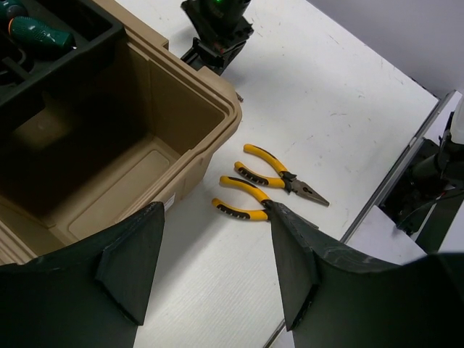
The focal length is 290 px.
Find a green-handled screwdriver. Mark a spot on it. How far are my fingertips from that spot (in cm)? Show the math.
Where the fingertips would meet: pixel (216, 208), depth ≈ 14.9 cm
Green-handled screwdriver: pixel (47, 40), depth ≈ 29.9 cm
Forward = object depth − fingertip depth = 29.9 − 14.9 = 15.0 cm
Right of the fingertips ≈ -18.5 cm
Down from the fingertips ≈ -16.2 cm
Distance = √(forward² + right² + down²) = √(15.0² + (-18.5)² + (-16.2)²) = 28.8 cm
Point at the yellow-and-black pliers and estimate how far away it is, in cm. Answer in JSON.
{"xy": [287, 181], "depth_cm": 44.8}
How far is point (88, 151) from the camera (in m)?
0.42
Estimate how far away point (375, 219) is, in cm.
45.8
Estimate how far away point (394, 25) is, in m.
0.63
